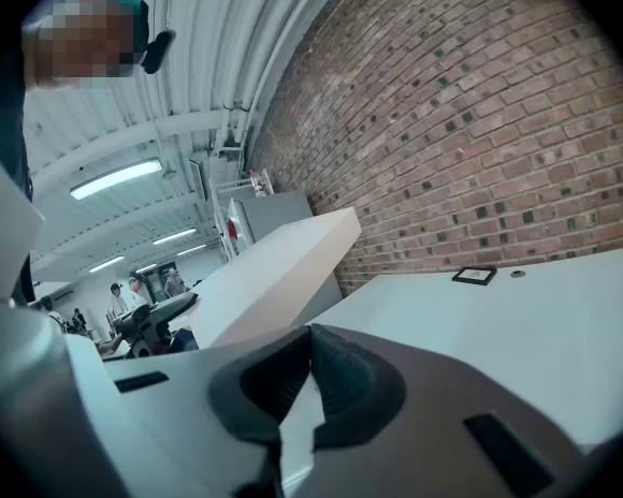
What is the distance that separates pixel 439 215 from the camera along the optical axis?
593 mm

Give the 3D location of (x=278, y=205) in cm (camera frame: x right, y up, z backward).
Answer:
(-23.0, 30.6, -110.7)

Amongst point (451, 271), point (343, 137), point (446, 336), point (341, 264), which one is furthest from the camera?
point (341, 264)

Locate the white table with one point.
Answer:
(526,320)

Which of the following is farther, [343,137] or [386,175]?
[343,137]

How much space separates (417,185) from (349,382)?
81.1 centimetres

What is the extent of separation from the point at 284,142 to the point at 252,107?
1.588 feet

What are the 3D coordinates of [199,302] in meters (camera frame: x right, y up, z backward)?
(-0.175, -0.083, -0.218)

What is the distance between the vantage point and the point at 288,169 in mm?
1423

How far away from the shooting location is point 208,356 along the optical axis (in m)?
0.062

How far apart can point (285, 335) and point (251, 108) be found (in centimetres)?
187.6

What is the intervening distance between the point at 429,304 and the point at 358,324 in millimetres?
272

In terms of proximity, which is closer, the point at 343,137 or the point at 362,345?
the point at 362,345

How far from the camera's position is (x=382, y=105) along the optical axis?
591 mm

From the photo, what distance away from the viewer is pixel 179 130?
1.256m

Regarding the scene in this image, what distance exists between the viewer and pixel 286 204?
44.84 inches

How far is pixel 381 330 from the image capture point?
48.5cm

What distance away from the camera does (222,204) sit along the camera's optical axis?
149.5cm
